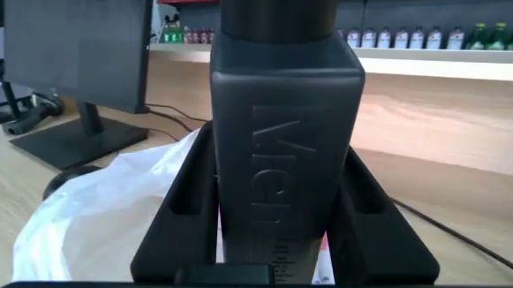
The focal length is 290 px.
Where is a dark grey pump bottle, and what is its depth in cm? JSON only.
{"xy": [288, 72], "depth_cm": 6.2}
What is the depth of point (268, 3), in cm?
6.3
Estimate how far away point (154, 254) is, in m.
0.07
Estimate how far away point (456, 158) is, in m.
0.46
